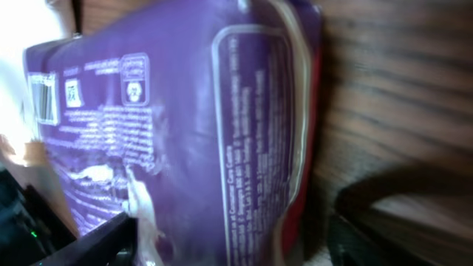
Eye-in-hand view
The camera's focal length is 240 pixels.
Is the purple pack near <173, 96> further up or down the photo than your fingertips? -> up
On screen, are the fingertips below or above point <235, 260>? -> above
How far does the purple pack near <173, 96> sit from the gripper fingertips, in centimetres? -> 6.0
